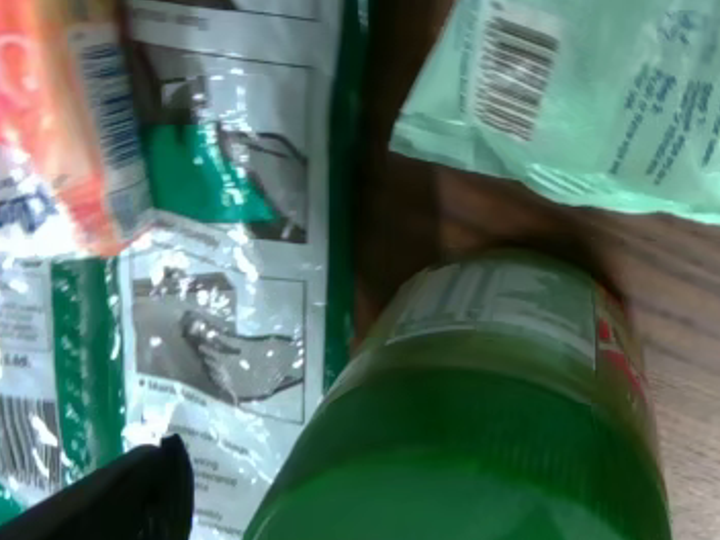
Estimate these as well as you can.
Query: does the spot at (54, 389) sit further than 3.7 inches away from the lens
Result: yes
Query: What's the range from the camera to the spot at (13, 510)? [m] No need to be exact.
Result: Maybe 0.22 metres.
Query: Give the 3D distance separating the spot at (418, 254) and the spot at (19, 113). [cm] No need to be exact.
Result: Straight line: 9 centimetres.
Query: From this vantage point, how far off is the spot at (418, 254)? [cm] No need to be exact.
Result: It's roughly 17 centimetres from the lens.
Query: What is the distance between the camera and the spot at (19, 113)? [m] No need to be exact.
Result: 0.15 metres from the camera.
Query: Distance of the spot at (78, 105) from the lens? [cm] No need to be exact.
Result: Depth: 14 centimetres.
